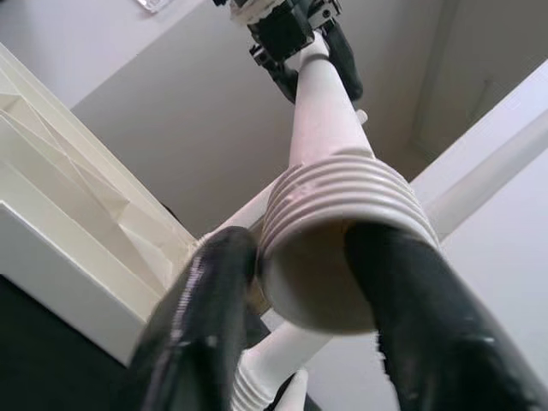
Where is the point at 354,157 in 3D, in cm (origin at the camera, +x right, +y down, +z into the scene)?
(2.1, -1.1, 9.1)

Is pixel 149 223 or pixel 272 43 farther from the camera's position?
pixel 149 223

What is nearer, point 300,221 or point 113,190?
point 300,221

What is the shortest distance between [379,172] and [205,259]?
0.048 m

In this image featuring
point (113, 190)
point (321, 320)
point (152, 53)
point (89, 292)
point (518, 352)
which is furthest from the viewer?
point (152, 53)

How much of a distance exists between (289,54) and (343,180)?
19.7 centimetres

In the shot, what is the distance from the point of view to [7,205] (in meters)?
0.169

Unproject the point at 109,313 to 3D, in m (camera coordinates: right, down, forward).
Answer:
(-0.091, 0.062, 0.190)

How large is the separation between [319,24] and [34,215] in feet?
0.756

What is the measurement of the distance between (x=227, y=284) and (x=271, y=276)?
26 millimetres

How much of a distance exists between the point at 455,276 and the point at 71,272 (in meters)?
0.184

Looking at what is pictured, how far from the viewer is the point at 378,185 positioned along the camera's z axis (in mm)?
83

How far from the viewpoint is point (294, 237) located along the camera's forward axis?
8.7 cm

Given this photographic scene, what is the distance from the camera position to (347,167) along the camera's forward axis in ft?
0.290

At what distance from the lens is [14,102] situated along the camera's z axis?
0.325 m

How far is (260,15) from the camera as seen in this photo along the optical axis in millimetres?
234

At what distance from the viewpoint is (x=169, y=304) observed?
6.5 cm

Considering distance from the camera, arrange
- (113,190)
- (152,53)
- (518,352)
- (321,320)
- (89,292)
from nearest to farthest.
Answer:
(518,352)
(321,320)
(89,292)
(113,190)
(152,53)

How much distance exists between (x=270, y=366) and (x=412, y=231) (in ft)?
0.715

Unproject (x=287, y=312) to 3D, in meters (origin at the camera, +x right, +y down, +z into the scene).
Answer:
(0.004, 0.032, 0.099)

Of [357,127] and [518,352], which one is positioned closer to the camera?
[518,352]

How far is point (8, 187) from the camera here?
0.555ft

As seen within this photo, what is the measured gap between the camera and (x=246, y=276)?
0.075 meters
